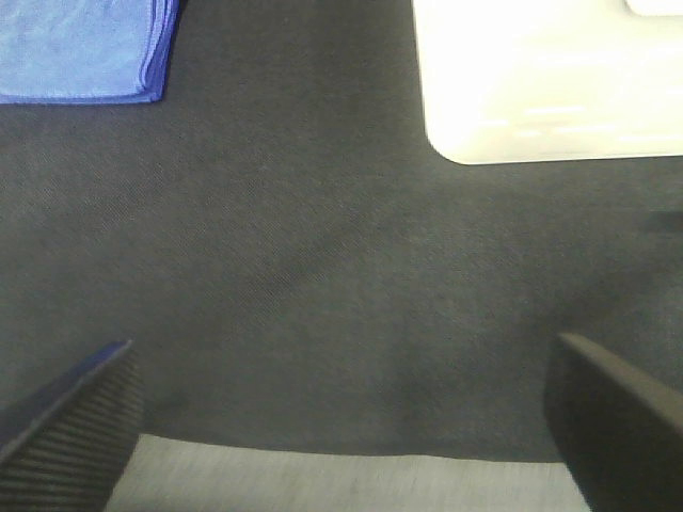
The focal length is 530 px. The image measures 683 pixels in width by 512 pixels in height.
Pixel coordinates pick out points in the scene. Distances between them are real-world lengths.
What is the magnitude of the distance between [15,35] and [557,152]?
45.9 cm

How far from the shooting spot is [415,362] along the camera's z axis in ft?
1.16

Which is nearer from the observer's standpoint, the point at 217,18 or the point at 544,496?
the point at 544,496

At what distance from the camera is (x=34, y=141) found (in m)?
0.44

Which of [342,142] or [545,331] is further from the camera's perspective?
[342,142]

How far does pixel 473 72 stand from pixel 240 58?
0.25 meters

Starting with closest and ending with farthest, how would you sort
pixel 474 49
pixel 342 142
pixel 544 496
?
pixel 474 49 < pixel 544 496 < pixel 342 142

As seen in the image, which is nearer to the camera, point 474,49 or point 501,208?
point 474,49

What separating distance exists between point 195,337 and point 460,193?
216 millimetres

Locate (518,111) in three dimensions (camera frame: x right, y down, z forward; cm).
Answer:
(10.5, -7.5, 31.9)

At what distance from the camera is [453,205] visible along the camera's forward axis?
392 mm

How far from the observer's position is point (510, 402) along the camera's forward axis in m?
0.34

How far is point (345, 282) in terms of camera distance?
377 mm

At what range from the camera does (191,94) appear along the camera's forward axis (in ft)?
1.48

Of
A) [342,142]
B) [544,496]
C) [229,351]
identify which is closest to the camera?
[544,496]

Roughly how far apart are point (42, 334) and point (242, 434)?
163mm

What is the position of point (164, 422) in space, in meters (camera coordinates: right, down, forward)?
(-0.116, 0.121, 0.352)

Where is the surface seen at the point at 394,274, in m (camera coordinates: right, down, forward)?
(0.037, 0.026, 0.376)

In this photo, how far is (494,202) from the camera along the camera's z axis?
39.0cm

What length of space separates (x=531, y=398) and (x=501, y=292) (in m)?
0.07

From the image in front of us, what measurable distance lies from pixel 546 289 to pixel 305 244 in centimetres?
17.0

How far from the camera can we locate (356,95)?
0.44 metres

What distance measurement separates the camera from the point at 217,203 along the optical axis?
0.41 metres
